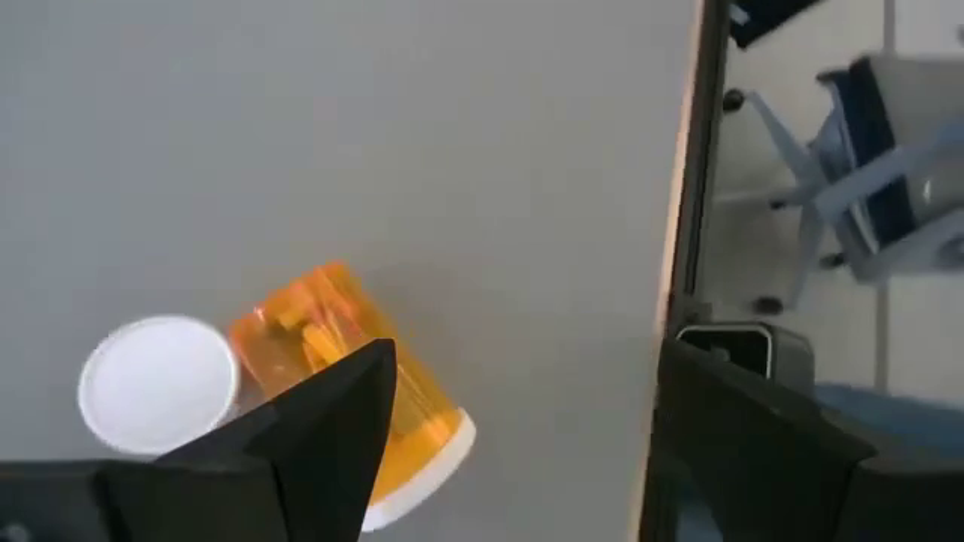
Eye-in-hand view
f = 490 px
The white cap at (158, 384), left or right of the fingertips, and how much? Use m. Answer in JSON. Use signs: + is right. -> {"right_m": -0.07}
